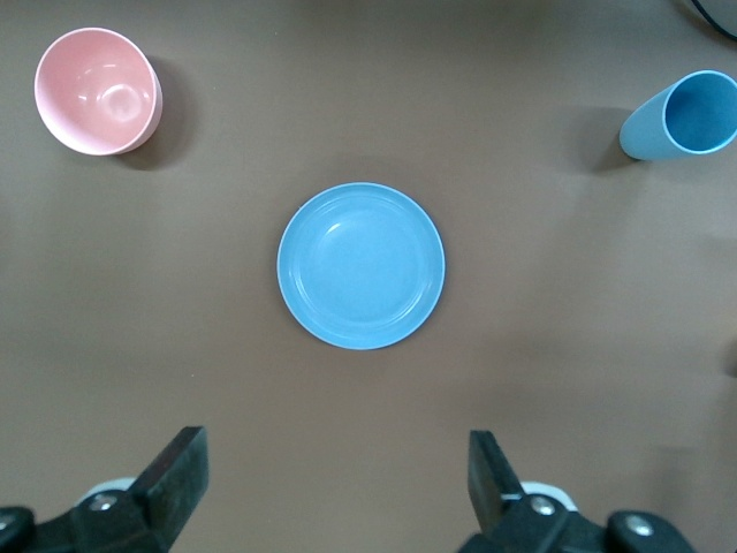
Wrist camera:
If the blue cup were pushed sideways toward the image's middle, would it go right or left? Return JSON.
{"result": "left"}

Using clock directions with 12 straight ahead, is the blue cup nearer 9 o'clock or 3 o'clock for someone in front of the camera facing it? Return JSON.
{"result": "9 o'clock"}

